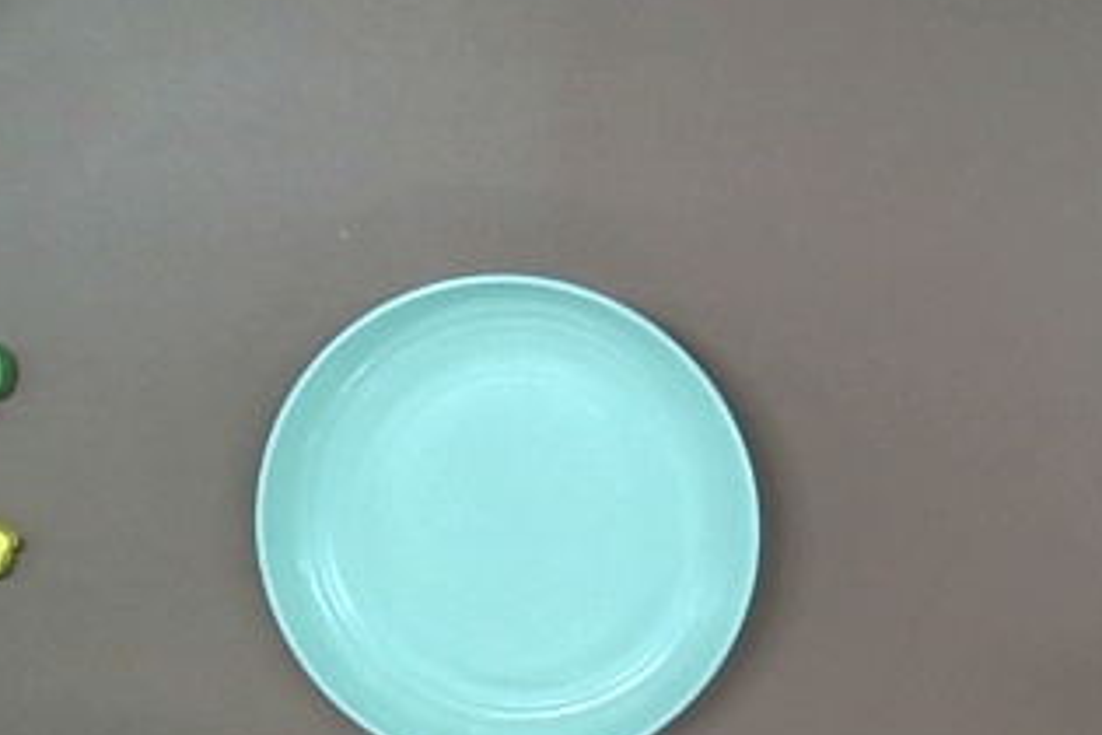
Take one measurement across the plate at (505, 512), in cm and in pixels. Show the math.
True size ≈ 19.8 cm
Edges: (257, 526), (757, 526)
Size in pixels = 757 - 257 = 500 px
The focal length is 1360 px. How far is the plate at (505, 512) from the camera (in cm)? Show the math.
Depth = focal length · true size / size in pixels = 1360 · 19.8 / 500 = 53.9 cm
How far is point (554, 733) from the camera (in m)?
0.55
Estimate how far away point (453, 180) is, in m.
0.54
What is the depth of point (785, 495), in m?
0.55
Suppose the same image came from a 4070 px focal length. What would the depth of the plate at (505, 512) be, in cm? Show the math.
Depth = focal length · true size / size in pixels = 4070 · 19.8 / 500 = 161.2 cm
